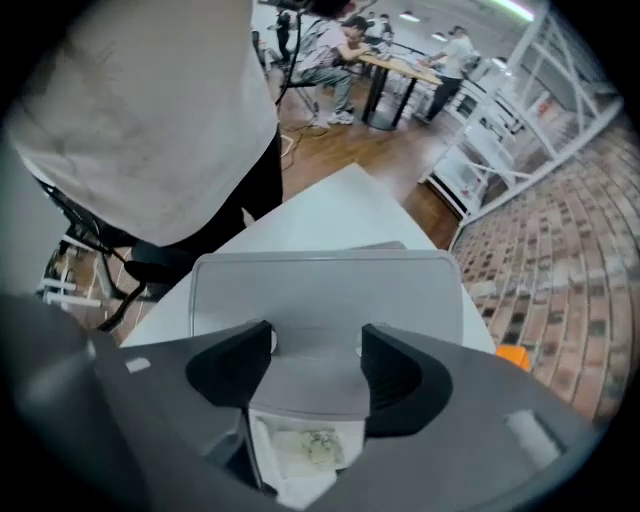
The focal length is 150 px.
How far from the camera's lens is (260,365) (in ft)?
0.255

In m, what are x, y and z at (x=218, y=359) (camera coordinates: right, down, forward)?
(-0.038, 0.039, 0.043)

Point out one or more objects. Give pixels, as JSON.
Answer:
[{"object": "grey lid", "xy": [324, 291]}]

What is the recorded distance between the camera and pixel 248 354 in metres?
0.066

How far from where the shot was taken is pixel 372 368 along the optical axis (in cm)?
7.0

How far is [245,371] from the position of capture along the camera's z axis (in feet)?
0.200

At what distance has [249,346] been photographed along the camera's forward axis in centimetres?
6.8

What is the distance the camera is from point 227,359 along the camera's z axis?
48mm

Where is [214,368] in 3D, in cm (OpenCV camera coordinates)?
(-3.9, 4.2, 4.0)

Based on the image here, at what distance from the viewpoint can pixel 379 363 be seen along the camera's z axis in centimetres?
6.3

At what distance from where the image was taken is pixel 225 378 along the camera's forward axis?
46 mm
